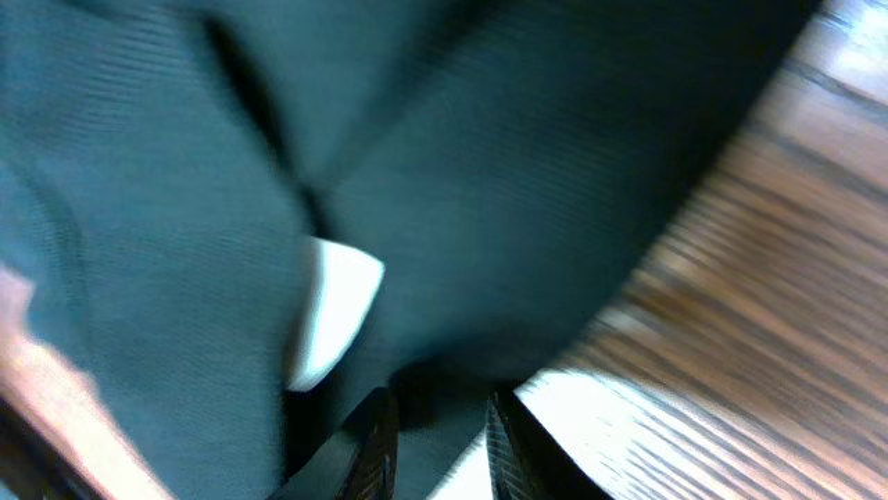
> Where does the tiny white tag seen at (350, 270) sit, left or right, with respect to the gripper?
left
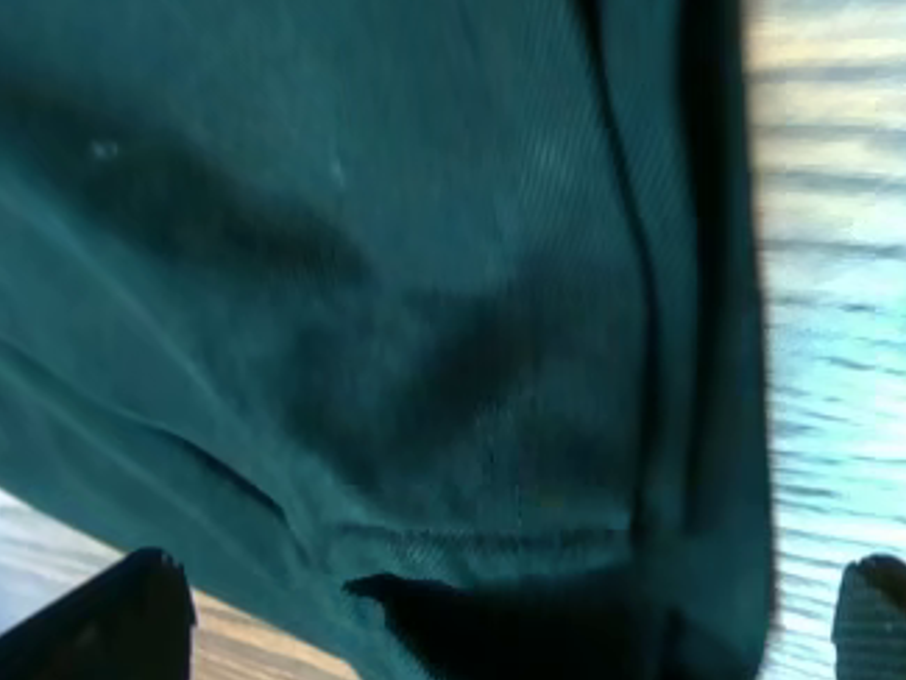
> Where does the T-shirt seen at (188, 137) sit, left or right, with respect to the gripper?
left
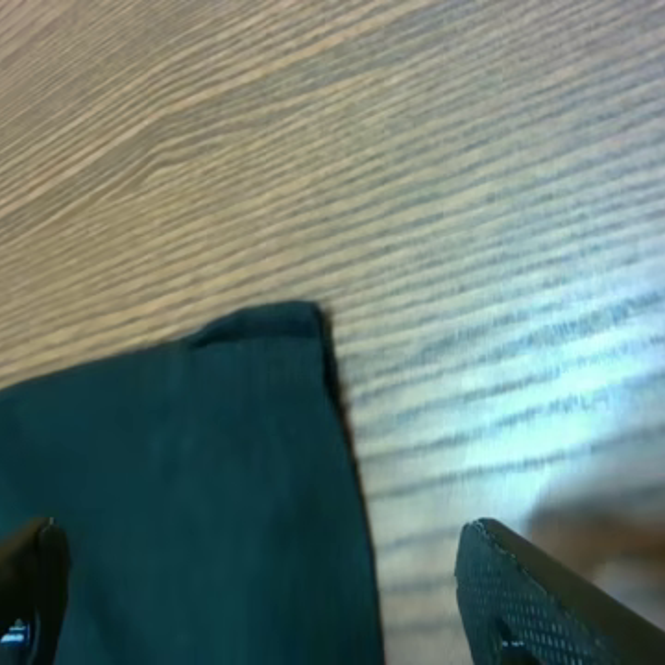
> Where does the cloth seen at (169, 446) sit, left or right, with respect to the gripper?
left
